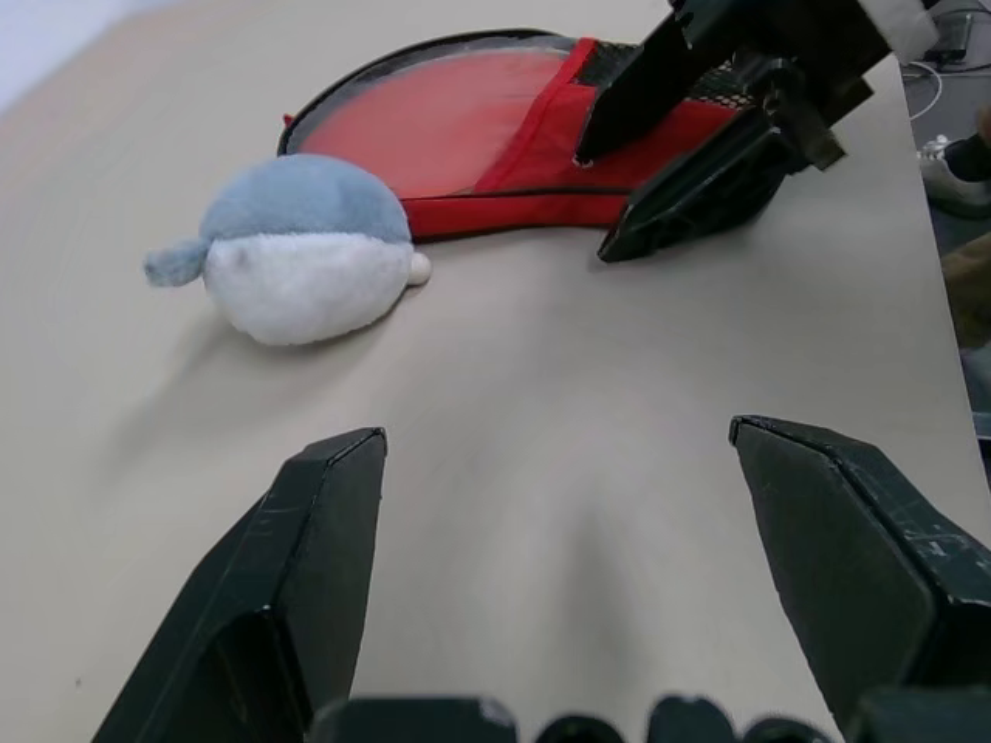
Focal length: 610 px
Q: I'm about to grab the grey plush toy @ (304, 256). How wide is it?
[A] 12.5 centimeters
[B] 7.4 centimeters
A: B
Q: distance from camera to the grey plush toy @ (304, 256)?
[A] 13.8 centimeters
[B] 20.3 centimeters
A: B
